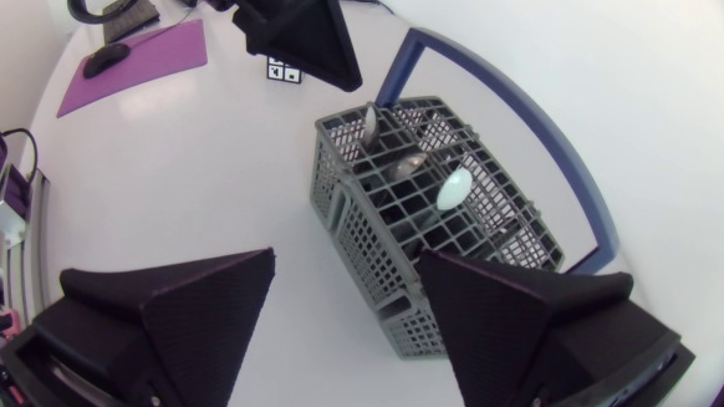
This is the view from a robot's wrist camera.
The spot at pixel [458, 5] is at a depth of 541 mm.
The depth of the spot at pixel [362, 110] is 240 mm.
The estimated depth of the spot at pixel [427, 35] from the camera is 171 mm.
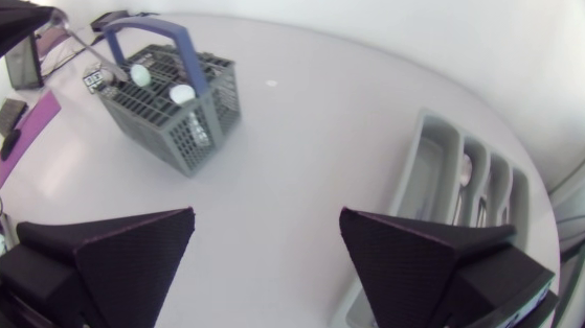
The spot at pixel [339, 181] is at a depth of 342 mm.
The depth of the spot at pixel [178, 325] is 222 mm.
The estimated depth of the spot at pixel [189, 277] from the camera is 259 mm.
